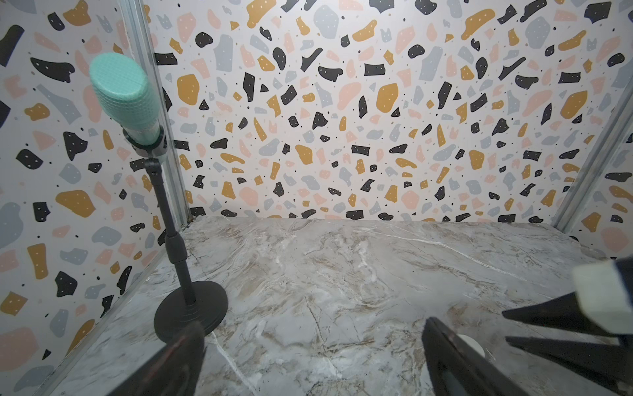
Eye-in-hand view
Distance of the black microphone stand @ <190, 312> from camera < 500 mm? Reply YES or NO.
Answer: YES
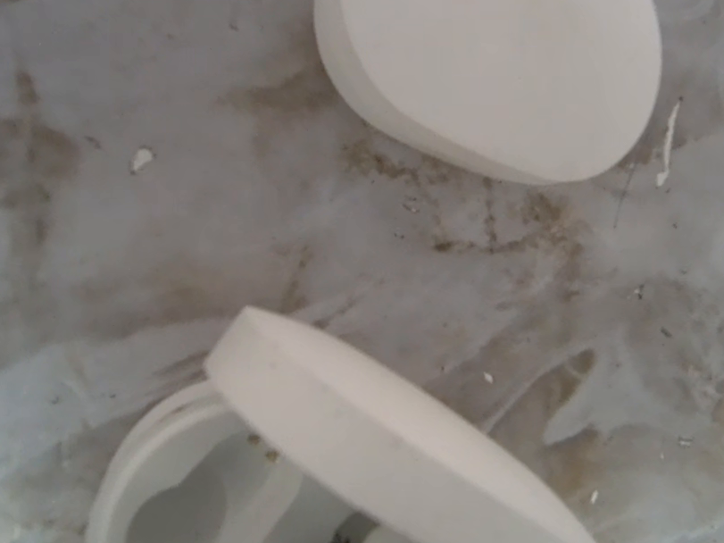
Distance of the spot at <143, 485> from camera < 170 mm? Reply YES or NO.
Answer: YES
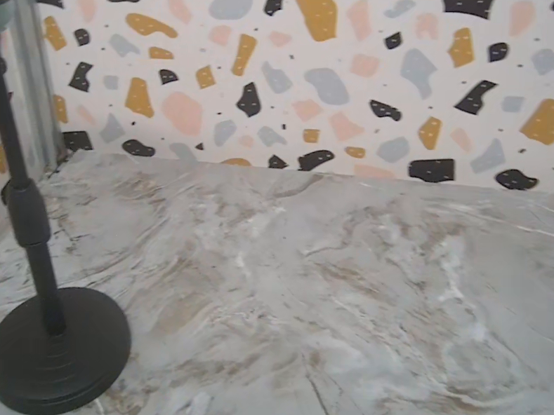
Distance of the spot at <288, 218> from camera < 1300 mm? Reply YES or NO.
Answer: YES
